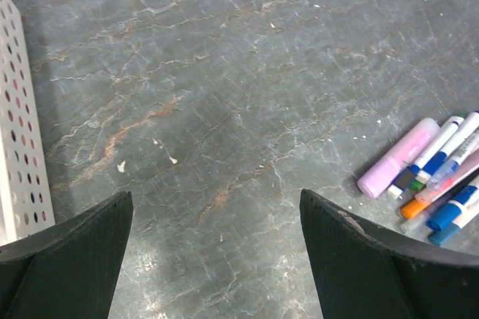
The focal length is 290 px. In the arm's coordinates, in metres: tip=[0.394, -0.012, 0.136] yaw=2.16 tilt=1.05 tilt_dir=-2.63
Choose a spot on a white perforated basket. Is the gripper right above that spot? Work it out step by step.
White perforated basket: pixel (3, 66)
Spot straight below the gripper: (200, 200)
Gap right in the picture ≈ -0.146 m
Gap up in the picture ≈ 0.096 m
Picture right, in the arm's axes = (cos(yaw), sin(yaw)) = (cos(2.16), sin(2.16)) = (-0.556, 0.831)
Picture up, in the arm's axes = (-sin(yaw), cos(yaw)) = (-0.831, -0.556)
Move = gap right × picture right + gap up × picture up = -0.146 × (-0.556, 0.831) + 0.096 × (-0.831, -0.556) = (0.001, -0.175) m
Goal = tip + move = (0.394, -0.012) + (0.001, -0.175) = (0.395, -0.187) m
Distance to move = √(0.001² + (-0.175)²) = 0.175 m
Lined up (within 0.02 m)? 0.175 ≥ 0.02, so no
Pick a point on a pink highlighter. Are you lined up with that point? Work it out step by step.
Pink highlighter: pixel (379, 176)
Spot straight below the gripper: (200, 200)
Gap right in the picture ≈ 0.177 m
Gap up in the picture ≈ 0.021 m
Picture right, in the arm's axes = (cos(yaw), sin(yaw)) = (cos(2.16), sin(2.16)) = (-0.556, 0.831)
Picture up, in the arm's axes = (-sin(yaw), cos(yaw)) = (-0.831, -0.556)
Move = gap right × picture right + gap up × picture up = 0.177 × (-0.556, 0.831) + 0.021 × (-0.831, -0.556) = (-0.116, 0.135) m
Goal = tip + move = (0.394, -0.012) + (-0.116, 0.135) = (0.278, 0.123) m
Distance to move = √((-0.116)² + 0.135²) = 0.178 m
Lined up (within 0.02 m)? 0.178 ≥ 0.02, so no
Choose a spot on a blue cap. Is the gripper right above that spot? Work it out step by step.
Blue cap: pixel (448, 212)
Spot straight below the gripper: (200, 200)
Gap right in the picture ≈ 0.250 m
Gap up in the picture ≈ -0.015 m
Picture right, in the arm's axes = (cos(yaw), sin(yaw)) = (cos(2.16), sin(2.16)) = (-0.556, 0.831)
Picture up, in the arm's axes = (-sin(yaw), cos(yaw)) = (-0.831, -0.556)
Move = gap right × picture right + gap up × picture up = 0.250 × (-0.556, 0.831) + (-0.015) × (-0.831, -0.556) = (-0.127, 0.216) m
Goal = tip + move = (0.394, -0.012) + (-0.127, 0.216) = (0.267, 0.204) m
Distance to move = √((-0.127)² + 0.216²) = 0.251 m
Lined up (within 0.02 m)? 0.251 ≥ 0.02, so no
